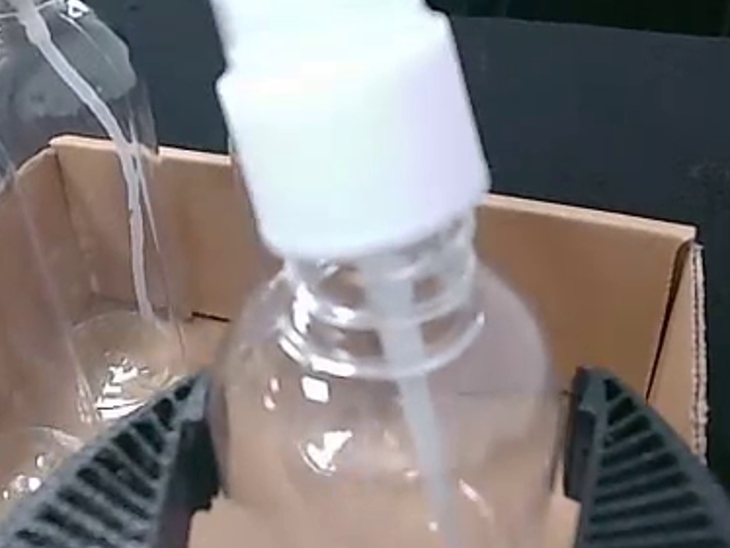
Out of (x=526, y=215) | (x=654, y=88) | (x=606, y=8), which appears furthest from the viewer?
(x=606, y=8)

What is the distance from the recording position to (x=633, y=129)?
301 millimetres

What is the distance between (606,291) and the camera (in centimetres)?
20.0

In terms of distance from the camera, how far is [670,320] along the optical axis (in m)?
0.196

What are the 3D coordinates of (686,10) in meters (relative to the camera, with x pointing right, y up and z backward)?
(0.578, 0.476, -1.620)

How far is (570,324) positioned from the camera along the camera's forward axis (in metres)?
0.207

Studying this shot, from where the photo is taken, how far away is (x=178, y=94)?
0.333m

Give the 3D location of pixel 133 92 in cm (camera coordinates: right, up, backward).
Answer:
(-5.0, 3.9, -18.6)

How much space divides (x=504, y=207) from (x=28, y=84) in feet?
0.341

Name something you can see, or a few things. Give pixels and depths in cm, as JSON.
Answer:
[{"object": "box", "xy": [596, 270], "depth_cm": 19.8}]

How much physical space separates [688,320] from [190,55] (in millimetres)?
247

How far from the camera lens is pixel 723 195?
273 mm

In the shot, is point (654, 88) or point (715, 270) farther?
point (654, 88)

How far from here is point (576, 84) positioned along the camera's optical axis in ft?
1.065

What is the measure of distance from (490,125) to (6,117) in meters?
0.177

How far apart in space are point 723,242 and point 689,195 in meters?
0.022

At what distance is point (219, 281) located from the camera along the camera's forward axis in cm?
23.9

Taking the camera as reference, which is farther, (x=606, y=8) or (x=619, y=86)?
(x=606, y=8)
